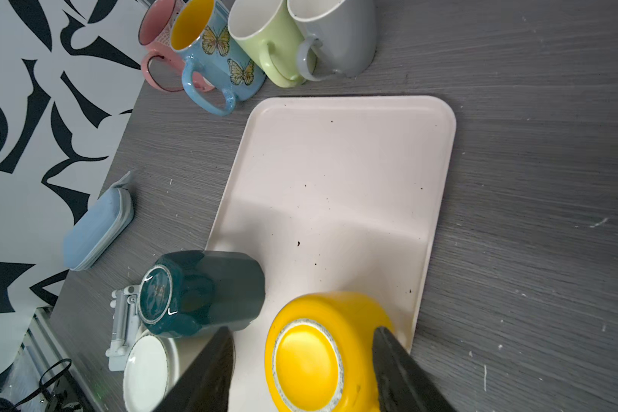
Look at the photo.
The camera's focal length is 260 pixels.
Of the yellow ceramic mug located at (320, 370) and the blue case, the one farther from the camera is the blue case.
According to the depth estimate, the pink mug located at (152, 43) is 37 centimetres from the camera.
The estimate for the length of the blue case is 18 centimetres.
